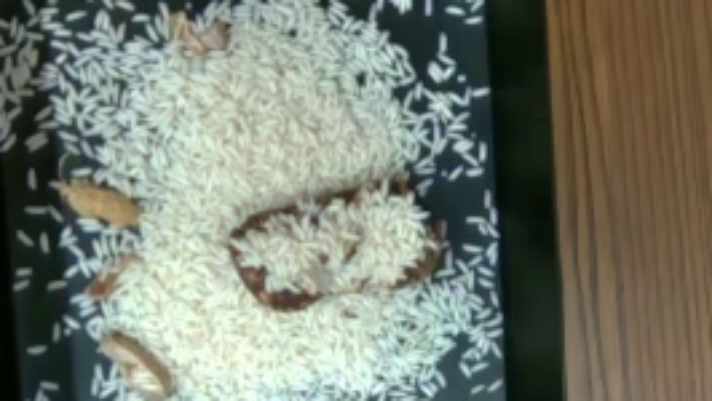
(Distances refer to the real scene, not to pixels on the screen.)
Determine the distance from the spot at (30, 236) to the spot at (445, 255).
0.140 m
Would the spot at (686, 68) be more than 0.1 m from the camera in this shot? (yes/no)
yes
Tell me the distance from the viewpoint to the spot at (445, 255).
0.304 m
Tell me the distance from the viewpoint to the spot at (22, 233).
0.294 m
